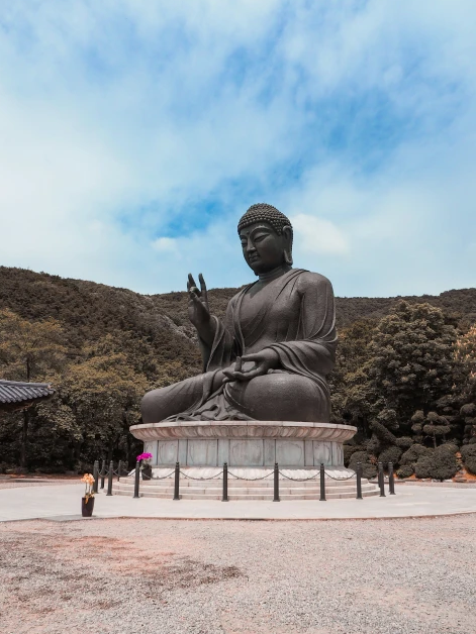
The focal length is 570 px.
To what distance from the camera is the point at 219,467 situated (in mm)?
11612

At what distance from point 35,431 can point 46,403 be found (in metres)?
2.56

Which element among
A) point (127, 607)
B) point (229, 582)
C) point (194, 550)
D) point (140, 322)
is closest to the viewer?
point (127, 607)

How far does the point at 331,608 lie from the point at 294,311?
34.7 ft

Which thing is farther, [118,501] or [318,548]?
[118,501]

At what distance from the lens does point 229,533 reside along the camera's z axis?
262 inches

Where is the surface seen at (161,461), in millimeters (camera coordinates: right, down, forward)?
(-1712, 3235, 12772)

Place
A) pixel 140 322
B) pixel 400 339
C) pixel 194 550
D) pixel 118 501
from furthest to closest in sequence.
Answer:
pixel 140 322, pixel 400 339, pixel 118 501, pixel 194 550

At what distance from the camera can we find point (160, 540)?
6.13 m

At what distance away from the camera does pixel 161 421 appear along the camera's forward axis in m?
13.2

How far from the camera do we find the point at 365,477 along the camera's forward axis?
22.3m

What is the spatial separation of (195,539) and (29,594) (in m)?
2.56

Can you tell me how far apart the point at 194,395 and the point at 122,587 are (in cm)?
906

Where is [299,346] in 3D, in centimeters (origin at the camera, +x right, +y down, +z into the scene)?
(139, 67, 1287)

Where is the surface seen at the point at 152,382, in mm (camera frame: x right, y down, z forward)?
(-5139, 3905, 34215)

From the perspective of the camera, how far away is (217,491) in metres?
10.5

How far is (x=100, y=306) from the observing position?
6607 centimetres

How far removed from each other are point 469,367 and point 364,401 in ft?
18.2

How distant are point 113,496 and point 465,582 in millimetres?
8112

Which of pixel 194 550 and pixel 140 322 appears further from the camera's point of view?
pixel 140 322

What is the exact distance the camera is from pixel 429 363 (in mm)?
29088

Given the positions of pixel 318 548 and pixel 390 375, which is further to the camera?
pixel 390 375

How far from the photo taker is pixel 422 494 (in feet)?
43.3
